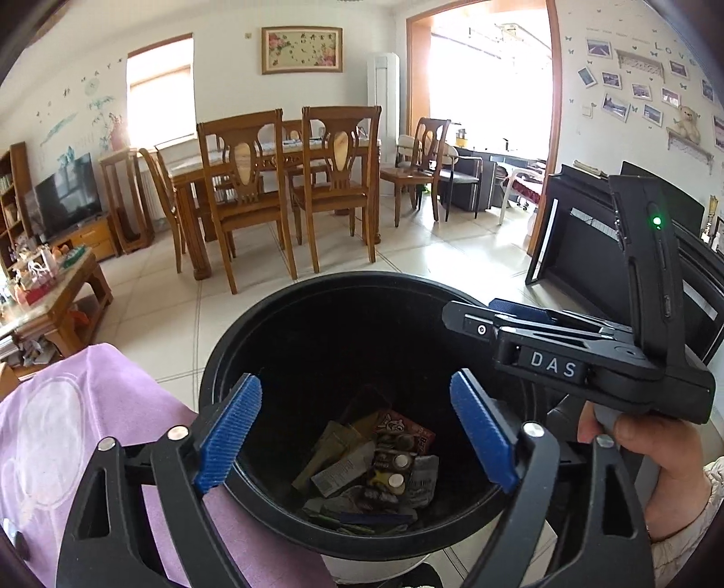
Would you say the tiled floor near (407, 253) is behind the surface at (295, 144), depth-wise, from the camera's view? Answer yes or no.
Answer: yes
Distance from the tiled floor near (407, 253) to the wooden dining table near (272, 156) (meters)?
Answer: 1.150m
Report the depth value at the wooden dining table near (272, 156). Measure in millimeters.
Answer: 1348mm
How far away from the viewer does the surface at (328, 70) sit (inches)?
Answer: 97.1in
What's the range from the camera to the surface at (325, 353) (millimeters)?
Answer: 339mm
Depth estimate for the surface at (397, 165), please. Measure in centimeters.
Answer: 279.8cm
